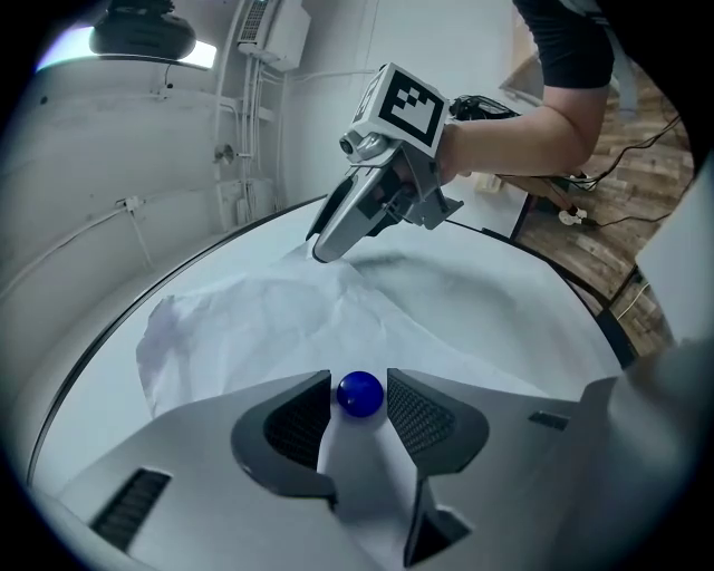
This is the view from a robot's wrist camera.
1. What's the range from the camera to the spot at <312, 313>? Give it in centimeters. Round it.
The camera is 15 cm from the spot at <312, 313>.
2. What's the range from the camera to the blue magnet at pixel <359, 393>? Give it in centimeters. Round it.
The camera is 10 cm from the blue magnet at pixel <359, 393>.
3. What's the range from the camera to the spot at <491, 235>? Give it in centimeters. Round it.
The camera is 47 cm from the spot at <491, 235>.
4. What's the range from the camera to the spot at <377, 399>? Give it in centimeters. Round it.
The camera is 10 cm from the spot at <377, 399>.
5. What's the range from the camera to the spot at <388, 247>? Give it in centimeters. Round it.
The camera is 28 cm from the spot at <388, 247>.
6. What's the range from the camera to the spot at <321, 194>? Give it in centimeters. Round it.
The camera is 195 cm from the spot at <321, 194>.
7. Using depth, how far is the blue magnet at pixel <359, 393> from the spot at <286, 196>? Give it in centimeters. Round it.
My estimate is 254 cm.
8. hey which is further back, the spot at <286, 196> or the spot at <452, 233>
I'd go with the spot at <286, 196>.
